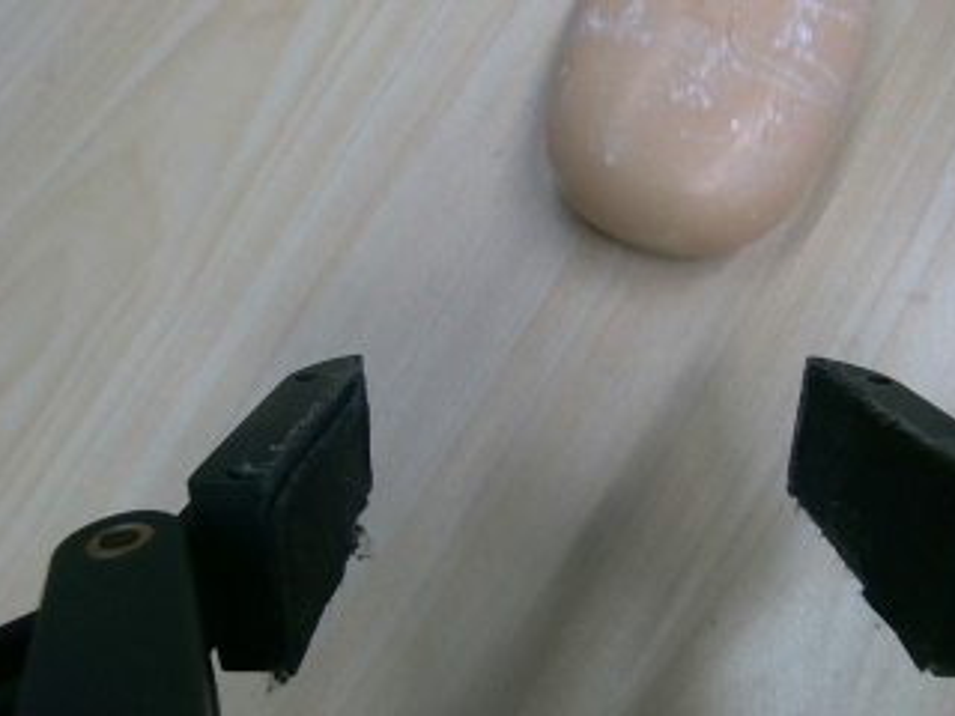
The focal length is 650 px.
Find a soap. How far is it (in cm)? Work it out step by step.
Pixel: (705, 114)
Opposite edges: (547, 129), (840, 129)
Size in the image = 840 - 547 = 293 px
Actual size ≈ 5.7 cm
Depth = focal length · actual size / size in the image = 650 · 5.7 / 293 = 12.6 cm
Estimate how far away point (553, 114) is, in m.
0.130
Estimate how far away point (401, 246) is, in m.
0.148
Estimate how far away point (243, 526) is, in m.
0.065
